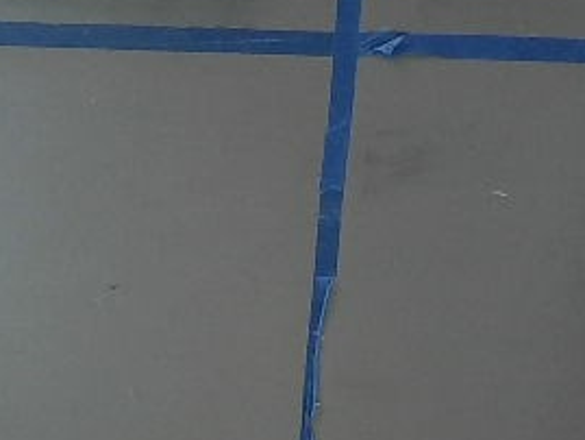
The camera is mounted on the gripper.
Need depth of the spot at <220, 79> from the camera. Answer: 412 millimeters.
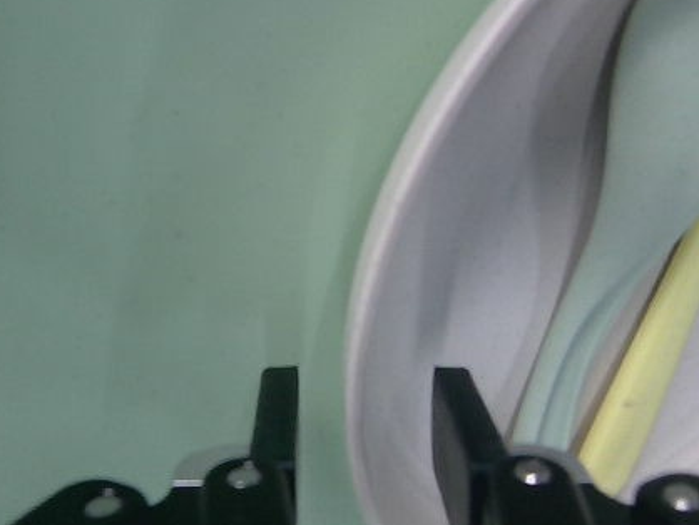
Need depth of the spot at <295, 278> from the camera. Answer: 158 millimeters.
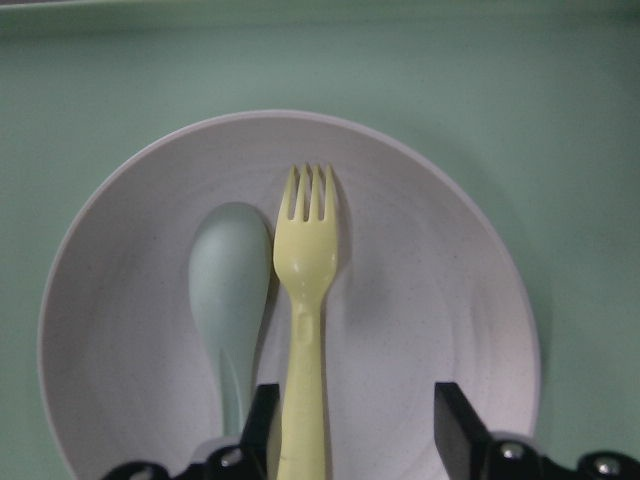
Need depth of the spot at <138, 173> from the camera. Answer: 183 millimeters.
